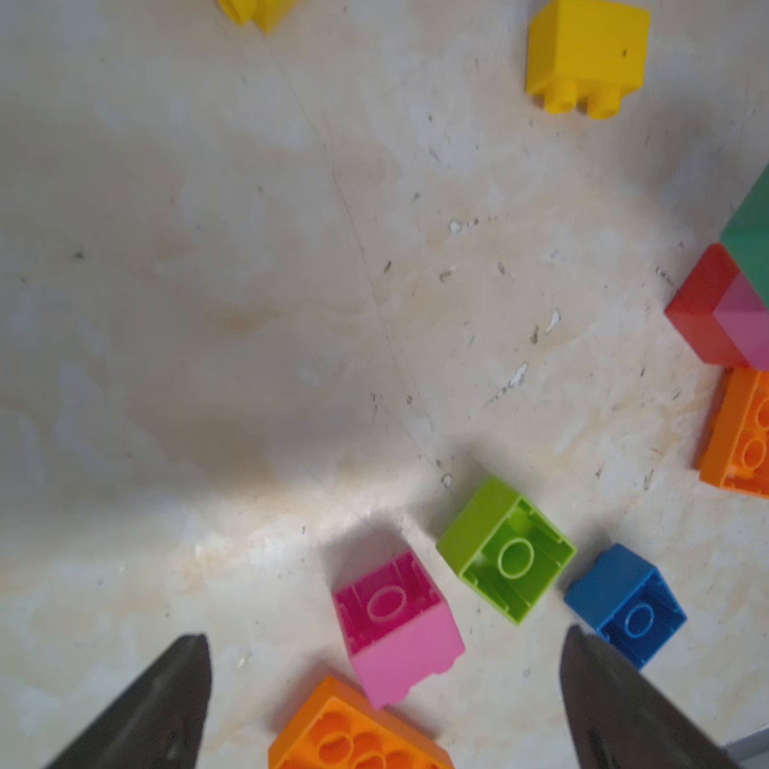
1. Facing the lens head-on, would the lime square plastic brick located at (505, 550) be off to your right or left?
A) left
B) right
A)
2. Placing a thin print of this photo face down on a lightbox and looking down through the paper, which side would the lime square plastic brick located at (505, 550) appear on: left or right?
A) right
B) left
B)
